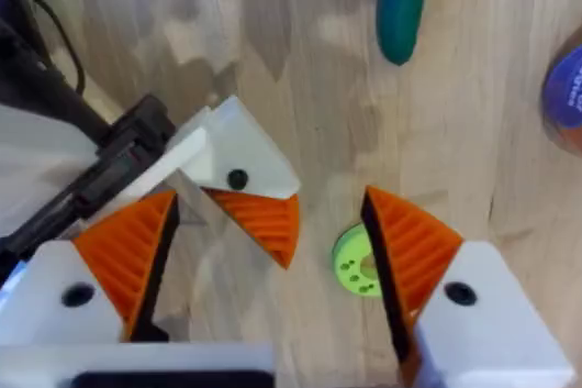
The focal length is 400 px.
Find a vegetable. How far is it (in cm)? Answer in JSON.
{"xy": [400, 26], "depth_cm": 29.7}
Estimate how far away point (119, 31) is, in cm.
32.7
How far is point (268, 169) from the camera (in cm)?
19.8
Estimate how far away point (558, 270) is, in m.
0.435
